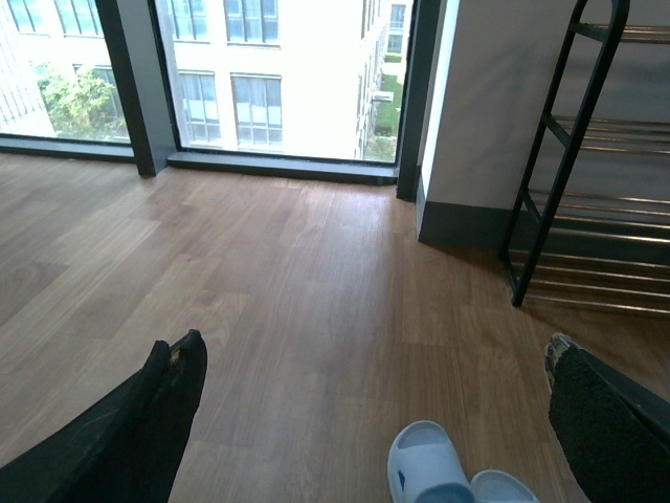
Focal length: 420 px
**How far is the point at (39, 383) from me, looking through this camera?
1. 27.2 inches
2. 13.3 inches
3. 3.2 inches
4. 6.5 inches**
1. 27.2 inches

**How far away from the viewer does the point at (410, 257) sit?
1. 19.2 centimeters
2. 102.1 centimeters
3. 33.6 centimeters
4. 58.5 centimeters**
2. 102.1 centimeters

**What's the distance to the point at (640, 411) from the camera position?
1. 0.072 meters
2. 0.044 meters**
1. 0.072 meters

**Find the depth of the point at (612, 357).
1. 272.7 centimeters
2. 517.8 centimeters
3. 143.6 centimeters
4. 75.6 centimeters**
4. 75.6 centimeters

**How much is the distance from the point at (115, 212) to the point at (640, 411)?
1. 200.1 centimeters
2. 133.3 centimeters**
2. 133.3 centimeters

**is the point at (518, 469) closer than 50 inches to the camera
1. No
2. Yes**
2. Yes

